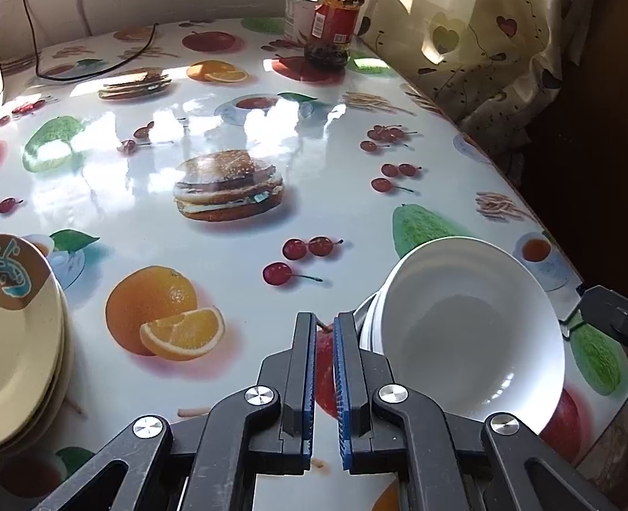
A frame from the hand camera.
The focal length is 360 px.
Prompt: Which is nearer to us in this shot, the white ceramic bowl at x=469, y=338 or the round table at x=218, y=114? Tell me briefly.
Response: Should be the white ceramic bowl.

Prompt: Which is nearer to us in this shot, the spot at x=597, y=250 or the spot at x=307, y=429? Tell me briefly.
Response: Should be the spot at x=307, y=429.

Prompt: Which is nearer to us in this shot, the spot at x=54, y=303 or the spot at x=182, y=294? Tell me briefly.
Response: Should be the spot at x=54, y=303.

